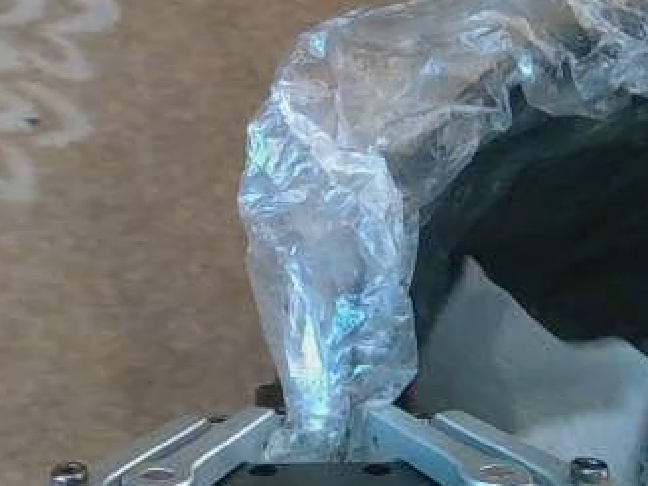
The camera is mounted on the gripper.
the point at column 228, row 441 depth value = 158 mm
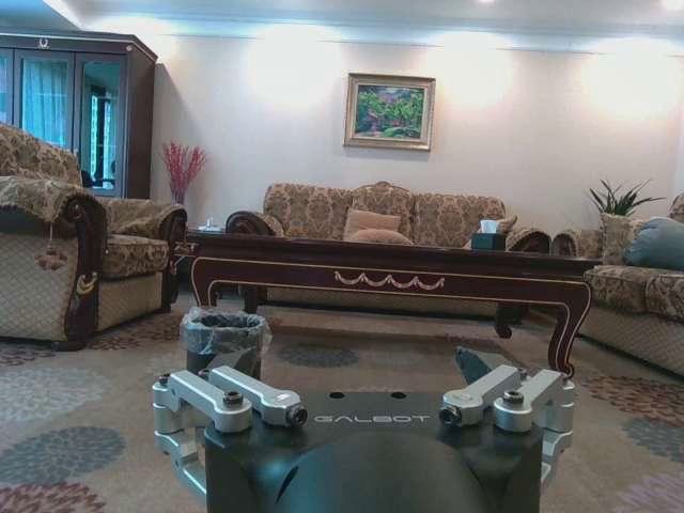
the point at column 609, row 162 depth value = 3772 mm
